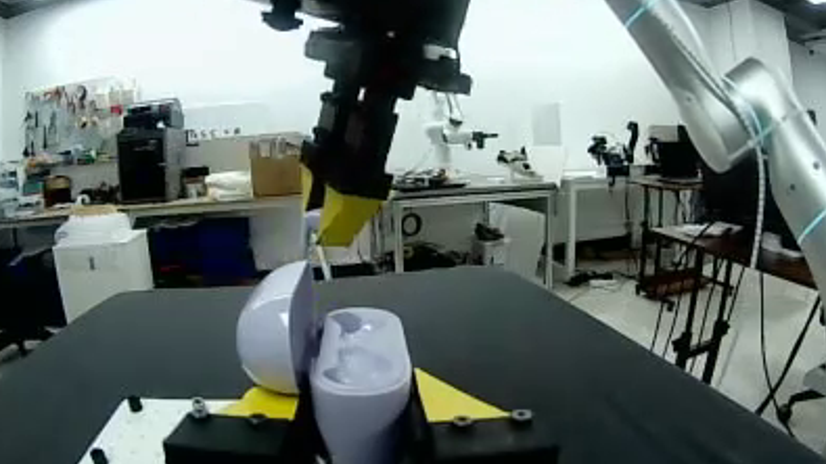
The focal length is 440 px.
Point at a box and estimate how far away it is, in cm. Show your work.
Position in the image: (274, 157)
Edges: (274, 136), (274, 195)
Size in the image = 195 - 136 = 59 px
Actual size ≈ 33.0 cm
Depth = focal length · actual size / size in the image = 440 · 33.0 / 59 = 246.1 cm
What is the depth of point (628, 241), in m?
3.265
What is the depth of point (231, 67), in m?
2.979
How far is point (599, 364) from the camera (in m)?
0.366
